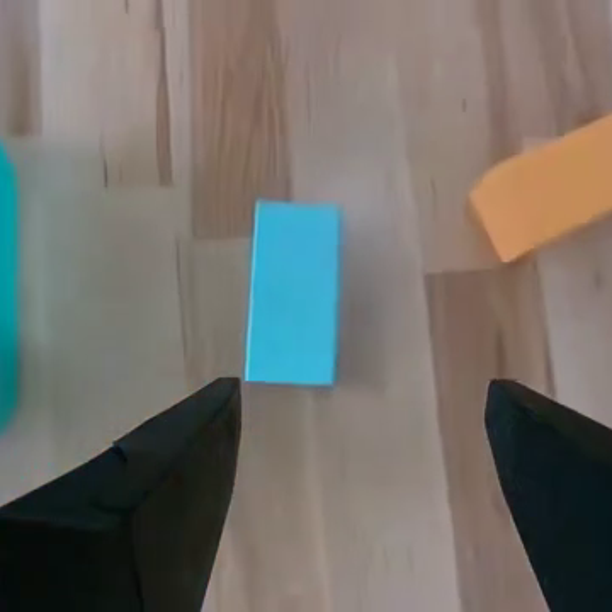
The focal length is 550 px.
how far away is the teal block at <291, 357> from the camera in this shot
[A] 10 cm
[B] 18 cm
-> B
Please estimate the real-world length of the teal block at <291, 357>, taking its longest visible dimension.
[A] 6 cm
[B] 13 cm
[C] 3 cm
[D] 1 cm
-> A
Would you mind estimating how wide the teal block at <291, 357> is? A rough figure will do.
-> 3 cm
